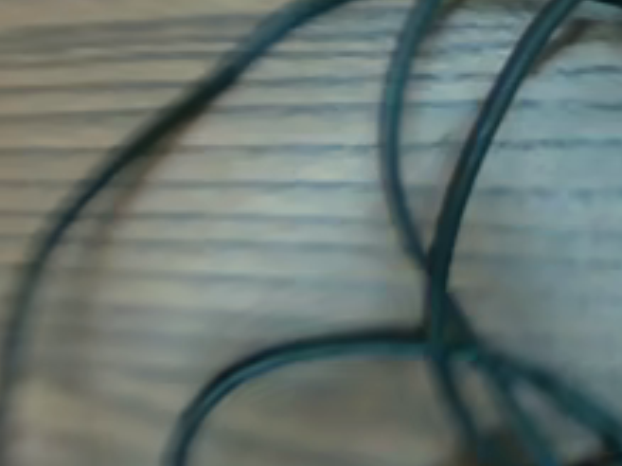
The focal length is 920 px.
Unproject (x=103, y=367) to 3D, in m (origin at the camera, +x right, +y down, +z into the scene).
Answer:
(-0.048, 0.031, 0.213)

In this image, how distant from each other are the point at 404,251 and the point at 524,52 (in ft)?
0.16

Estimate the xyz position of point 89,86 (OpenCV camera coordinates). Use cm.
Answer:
(-5.3, -3.5, 21.7)

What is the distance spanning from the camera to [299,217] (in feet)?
0.68

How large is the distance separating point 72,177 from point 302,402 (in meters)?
0.07

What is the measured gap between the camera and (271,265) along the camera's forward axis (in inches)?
8.20

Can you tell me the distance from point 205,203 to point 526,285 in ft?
0.24

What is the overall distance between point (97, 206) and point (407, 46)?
3.15 inches

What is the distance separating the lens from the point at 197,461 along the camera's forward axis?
20.8 centimetres

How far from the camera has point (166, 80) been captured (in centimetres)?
21.4

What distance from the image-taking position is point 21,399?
21.5cm

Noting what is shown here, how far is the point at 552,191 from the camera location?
0.657 ft

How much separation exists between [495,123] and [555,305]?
0.135 feet

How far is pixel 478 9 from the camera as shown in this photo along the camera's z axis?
20.5 cm

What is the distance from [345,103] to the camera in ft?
0.68

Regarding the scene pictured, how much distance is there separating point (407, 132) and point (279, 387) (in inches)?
2.51

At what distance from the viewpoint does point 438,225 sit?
0.20m

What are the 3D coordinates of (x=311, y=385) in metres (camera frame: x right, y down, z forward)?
(0.000, 0.034, 0.206)
